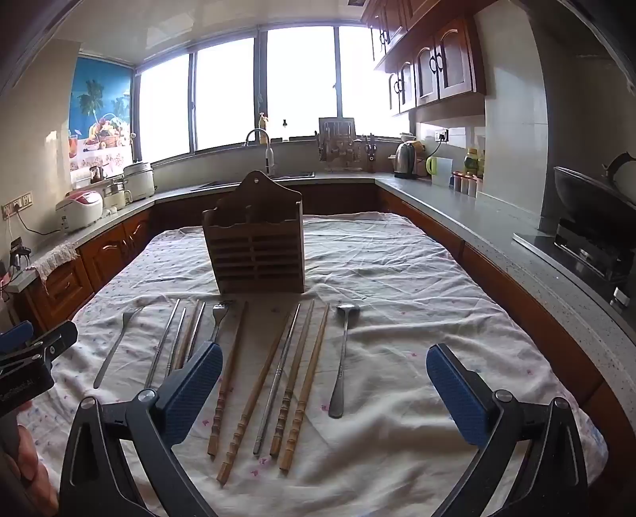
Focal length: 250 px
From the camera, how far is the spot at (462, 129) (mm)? 1125 mm
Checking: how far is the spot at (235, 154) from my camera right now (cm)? 170.8 cm
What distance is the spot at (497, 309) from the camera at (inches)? 11.8 in
